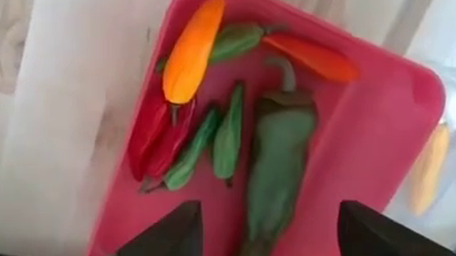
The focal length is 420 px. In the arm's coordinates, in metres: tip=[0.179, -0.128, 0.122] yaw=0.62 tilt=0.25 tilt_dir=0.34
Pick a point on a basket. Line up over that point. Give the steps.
Basket: at (382, 118)
Spot straight below the gripper: (198, 95)
Gap right in the image ≈ 0.088 m
Gap up in the image ≈ -0.009 m
Image right, in the arm's axes = (cos(yaw), sin(yaw)) = (cos(0.62), sin(0.62)) = (0.814, 0.581)
Image up, in the arm's axes = (-sin(yaw), cos(yaw)) = (-0.581, 0.814)
Move = gap right × image right + gap up × image up = 0.088 × (0.814, 0.581) + (-0.009) × (-0.581, 0.814) = (0.077, 0.044) m
New position = tip + move = (0.179, -0.128) + (0.077, 0.044) = (0.256, -0.084) m
Length of the move = √(0.077² + 0.044²) = 0.089 m
Lined up to begin with (within 0.02 m)? 0.089 ≥ 0.02, so no
